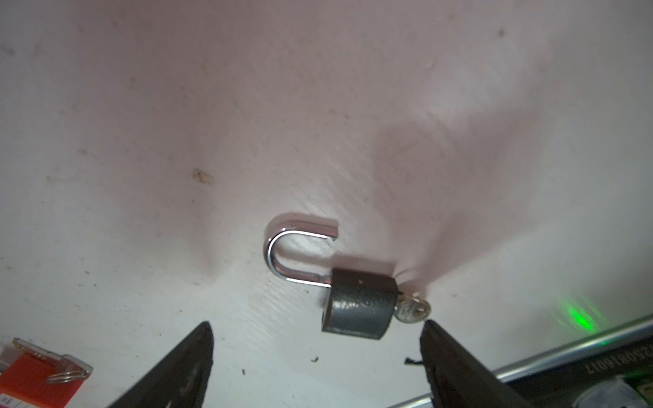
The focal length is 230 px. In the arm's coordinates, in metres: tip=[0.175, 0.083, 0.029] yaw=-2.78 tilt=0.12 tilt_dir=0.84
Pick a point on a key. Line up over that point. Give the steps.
Key: pixel (412, 310)
Spot straight below the gripper: (315, 291)
Error right in the picture ≈ 0.047 m
Error up in the picture ≈ -0.005 m
Picture right, in the arm's axes = (cos(yaw), sin(yaw)) = (cos(-2.78), sin(-2.78)) = (-0.935, -0.354)
Picture up, in the arm's axes = (-sin(yaw), cos(yaw)) = (0.354, -0.935)
Move = error right × picture right + error up × picture up = 0.047 × (-0.935, -0.354) + (-0.005) × (0.354, -0.935) = (-0.046, -0.012) m
Target = tip + move = (0.175, 0.083) + (-0.046, -0.012) = (0.129, 0.071) m
Length of the move = √((-0.046)² + (-0.012)²) = 0.048 m
Lined up to begin with (within 0.02 m)? 0.048 ≥ 0.02, so no
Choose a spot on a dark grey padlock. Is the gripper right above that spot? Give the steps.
Dark grey padlock: pixel (361, 303)
Spot straight below the gripper: (315, 291)
Error right in the picture ≈ 0.020 m
Error up in the picture ≈ 0.006 m (measured in the arm's xy plane; from this camera angle, the point appears below the landing spot)
Picture right, in the arm's axes = (cos(yaw), sin(yaw)) = (cos(-2.78), sin(-2.78)) = (-0.935, -0.354)
Picture up, in the arm's axes = (-sin(yaw), cos(yaw)) = (0.354, -0.935)
Move = error right × picture right + error up × picture up = 0.020 × (-0.935, -0.354) + 0.006 × (0.354, -0.935) = (-0.017, -0.013) m
Target = tip + move = (0.175, 0.083) + (-0.017, -0.013) = (0.158, 0.070) m
Length of the move = √((-0.017)² + (-0.013)²) = 0.021 m
Lined up (within 0.02 m)? 0.021 ≥ 0.02, so no
